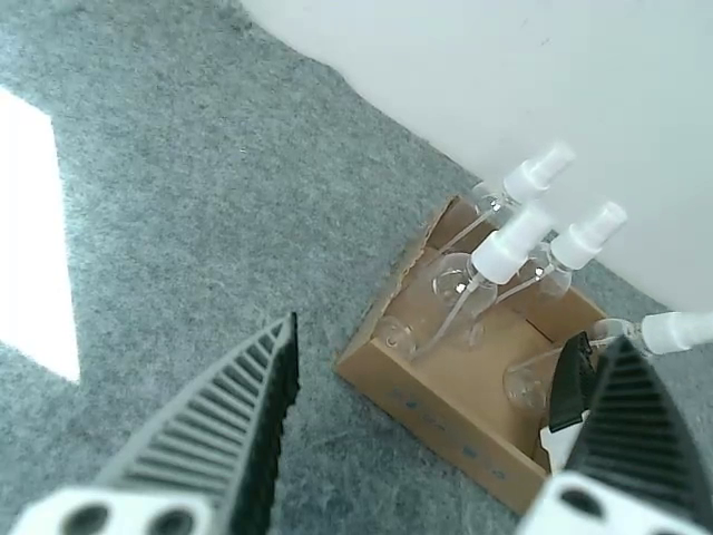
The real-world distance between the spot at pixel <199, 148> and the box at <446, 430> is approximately 261 mm.
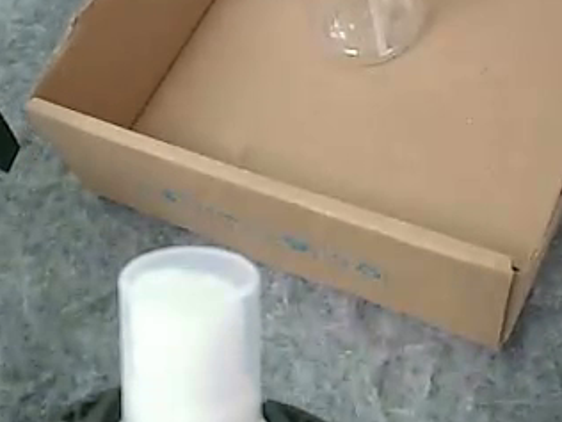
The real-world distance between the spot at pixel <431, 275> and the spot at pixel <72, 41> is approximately 140 mm.
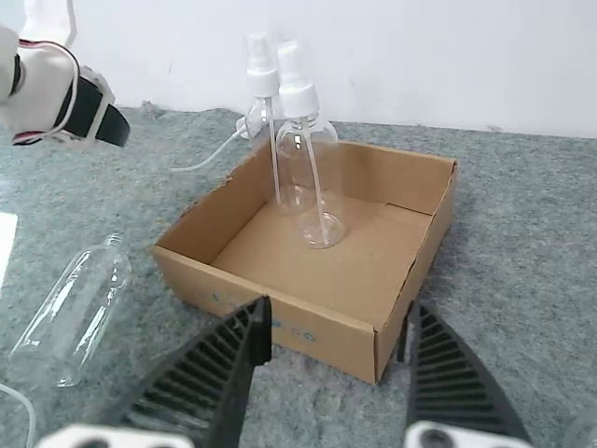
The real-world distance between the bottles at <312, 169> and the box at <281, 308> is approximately 141 mm.
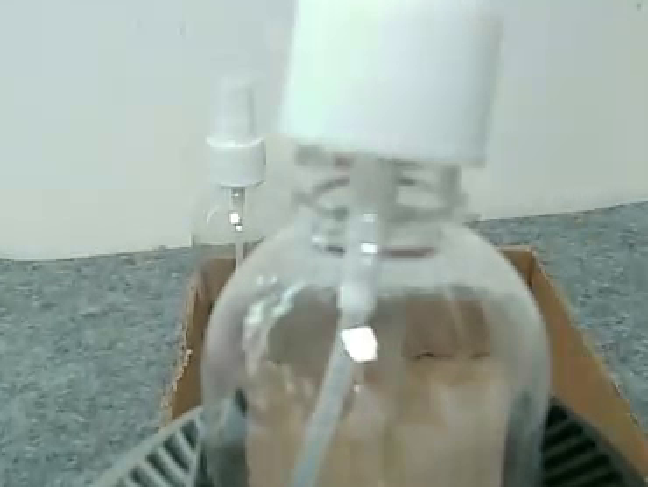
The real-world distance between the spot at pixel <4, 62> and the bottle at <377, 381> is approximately 511 mm.
